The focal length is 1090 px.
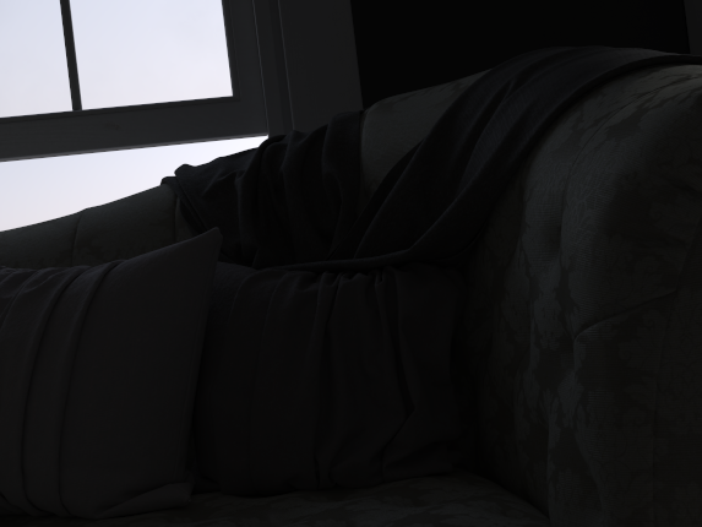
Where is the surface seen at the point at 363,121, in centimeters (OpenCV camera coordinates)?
(2, -28, 213)

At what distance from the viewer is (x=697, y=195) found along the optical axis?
1.21m

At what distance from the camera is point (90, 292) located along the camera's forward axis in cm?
177

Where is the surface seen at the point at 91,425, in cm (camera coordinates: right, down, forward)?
(-40, 25, 168)

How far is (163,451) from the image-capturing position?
171 centimetres

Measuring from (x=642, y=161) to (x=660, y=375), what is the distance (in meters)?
0.24

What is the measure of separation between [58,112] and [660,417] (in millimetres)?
1970

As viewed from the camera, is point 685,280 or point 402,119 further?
point 402,119

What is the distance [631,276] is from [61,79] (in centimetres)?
193

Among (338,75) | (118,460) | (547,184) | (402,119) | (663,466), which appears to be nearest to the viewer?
(663,466)

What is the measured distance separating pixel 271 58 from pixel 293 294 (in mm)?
1107

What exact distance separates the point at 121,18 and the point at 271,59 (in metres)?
0.40

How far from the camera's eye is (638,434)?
119 cm

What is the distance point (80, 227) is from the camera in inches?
86.4

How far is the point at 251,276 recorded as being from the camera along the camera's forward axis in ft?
6.12

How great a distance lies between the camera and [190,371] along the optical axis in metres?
1.77

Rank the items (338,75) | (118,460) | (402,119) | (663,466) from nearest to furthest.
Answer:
(663,466)
(118,460)
(402,119)
(338,75)

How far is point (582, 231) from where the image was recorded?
1287 millimetres

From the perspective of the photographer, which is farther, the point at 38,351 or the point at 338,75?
the point at 338,75

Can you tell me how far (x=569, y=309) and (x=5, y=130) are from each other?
184 cm

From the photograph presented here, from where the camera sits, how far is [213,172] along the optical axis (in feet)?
7.23

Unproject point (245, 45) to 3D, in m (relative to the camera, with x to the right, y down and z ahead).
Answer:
(-0.27, -0.55, 2.79)

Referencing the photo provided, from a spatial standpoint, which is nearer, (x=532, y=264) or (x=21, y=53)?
(x=532, y=264)
